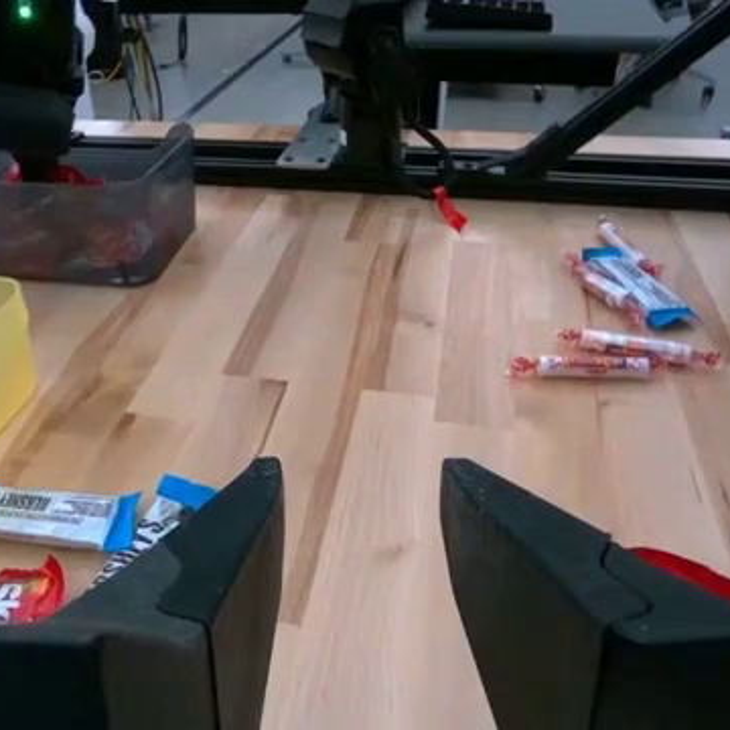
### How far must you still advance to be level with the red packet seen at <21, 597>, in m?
~0.130 m.

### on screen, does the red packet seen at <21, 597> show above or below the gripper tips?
Below.

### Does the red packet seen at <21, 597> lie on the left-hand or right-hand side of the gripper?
Left.

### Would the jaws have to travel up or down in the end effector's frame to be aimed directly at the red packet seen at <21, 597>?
Down.

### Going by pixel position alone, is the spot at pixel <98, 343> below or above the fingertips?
Above.

